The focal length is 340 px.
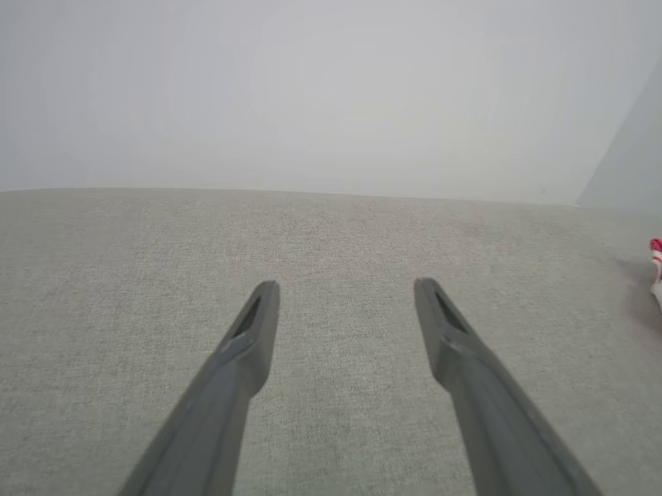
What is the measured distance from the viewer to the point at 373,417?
0.605ft

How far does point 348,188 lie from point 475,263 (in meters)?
0.335

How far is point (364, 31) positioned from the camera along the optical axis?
1.492 feet

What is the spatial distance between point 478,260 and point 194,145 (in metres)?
0.430

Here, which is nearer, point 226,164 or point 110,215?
point 110,215

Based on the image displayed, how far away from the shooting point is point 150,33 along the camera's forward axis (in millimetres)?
419

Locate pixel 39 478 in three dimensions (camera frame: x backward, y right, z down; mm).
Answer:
(-153, -131, 104)

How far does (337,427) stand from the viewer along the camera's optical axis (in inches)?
7.04

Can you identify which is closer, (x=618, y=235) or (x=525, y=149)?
(x=618, y=235)

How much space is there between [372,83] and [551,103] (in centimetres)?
34.4

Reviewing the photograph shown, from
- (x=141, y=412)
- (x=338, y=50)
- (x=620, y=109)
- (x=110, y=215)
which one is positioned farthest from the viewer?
(x=620, y=109)

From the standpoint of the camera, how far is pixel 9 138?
0.465 m

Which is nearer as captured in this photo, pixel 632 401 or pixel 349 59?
pixel 632 401

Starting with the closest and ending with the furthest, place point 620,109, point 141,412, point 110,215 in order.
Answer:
1. point 141,412
2. point 110,215
3. point 620,109

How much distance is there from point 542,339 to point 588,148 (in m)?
0.629

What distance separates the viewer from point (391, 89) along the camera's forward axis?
0.511 meters

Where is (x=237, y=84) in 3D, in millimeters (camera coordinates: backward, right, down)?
(-470, -131, -230)

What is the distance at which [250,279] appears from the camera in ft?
0.865

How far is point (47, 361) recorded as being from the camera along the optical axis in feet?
0.656

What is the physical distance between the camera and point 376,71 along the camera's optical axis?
0.490 m

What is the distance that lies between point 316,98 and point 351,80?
5.7 centimetres

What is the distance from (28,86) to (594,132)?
3.086 feet

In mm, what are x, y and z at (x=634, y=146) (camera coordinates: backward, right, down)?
(-646, 631, -212)
